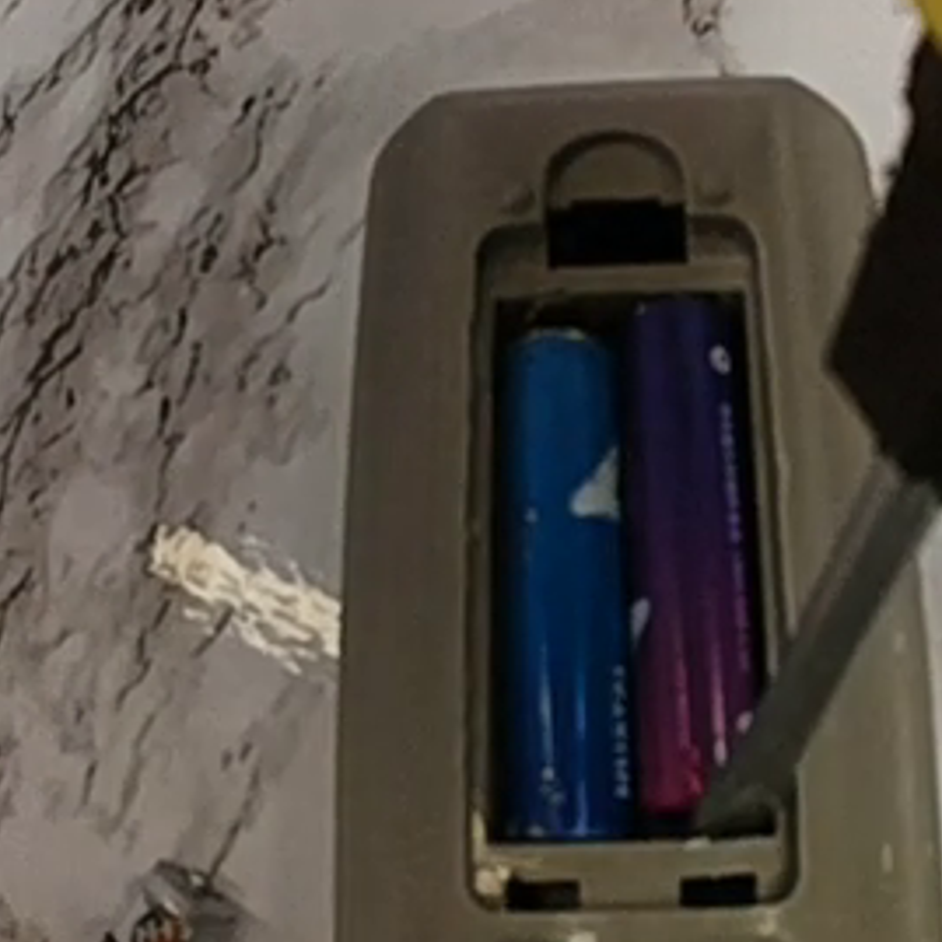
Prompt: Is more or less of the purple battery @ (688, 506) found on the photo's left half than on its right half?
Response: less

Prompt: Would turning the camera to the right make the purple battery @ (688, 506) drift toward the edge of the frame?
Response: no

